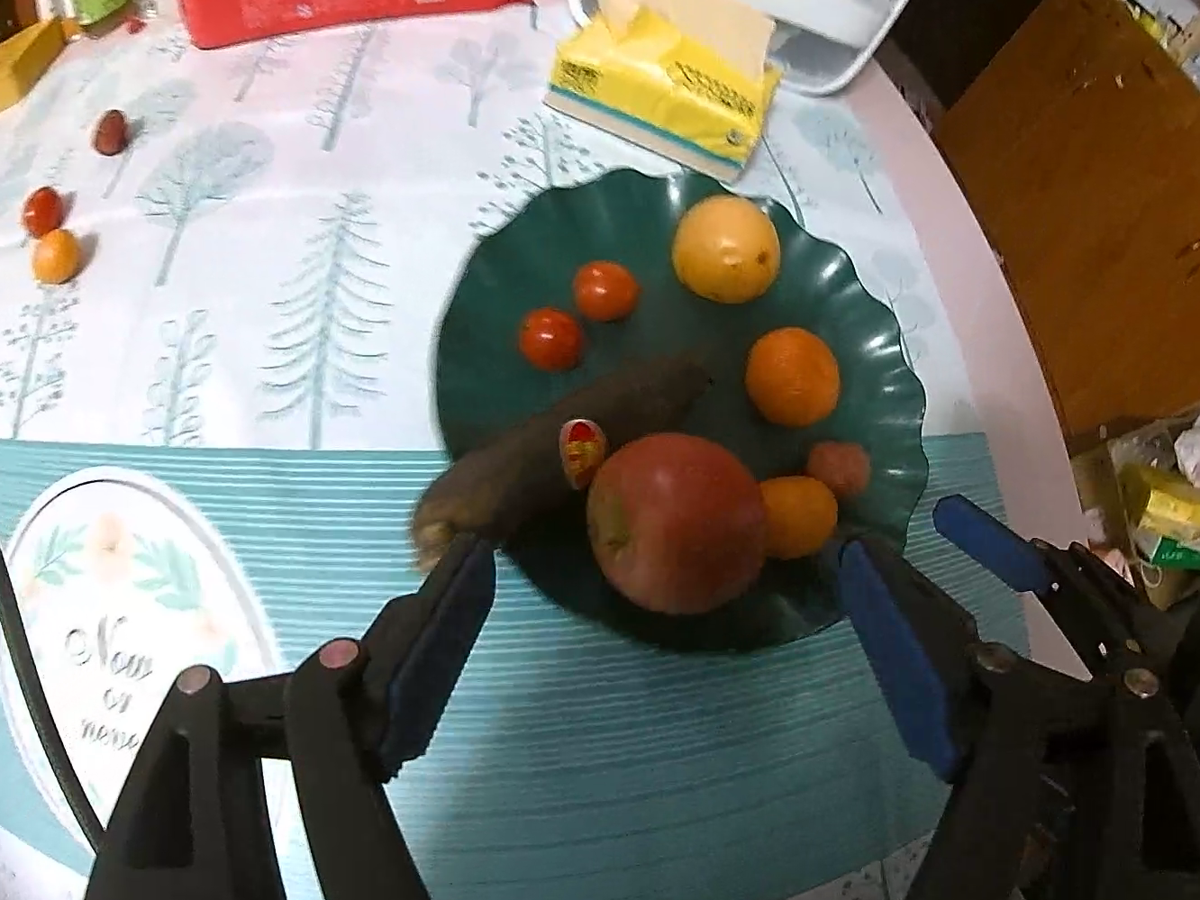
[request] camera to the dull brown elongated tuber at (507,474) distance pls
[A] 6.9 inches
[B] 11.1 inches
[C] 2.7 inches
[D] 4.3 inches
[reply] [A]
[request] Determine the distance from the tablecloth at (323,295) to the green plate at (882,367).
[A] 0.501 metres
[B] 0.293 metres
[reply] [B]
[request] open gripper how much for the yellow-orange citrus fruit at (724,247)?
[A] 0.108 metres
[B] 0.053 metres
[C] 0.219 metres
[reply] [B]
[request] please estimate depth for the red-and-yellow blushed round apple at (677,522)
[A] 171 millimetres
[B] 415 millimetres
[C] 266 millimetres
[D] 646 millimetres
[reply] [A]
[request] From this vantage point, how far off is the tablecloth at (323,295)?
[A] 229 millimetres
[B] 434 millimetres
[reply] [A]
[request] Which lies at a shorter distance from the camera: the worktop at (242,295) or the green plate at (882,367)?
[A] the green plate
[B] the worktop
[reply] [B]
